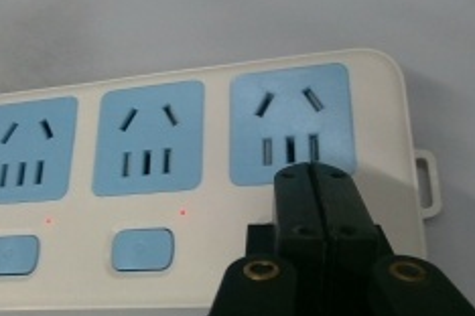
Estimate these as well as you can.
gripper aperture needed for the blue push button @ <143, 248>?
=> Roughly 0.011 m.
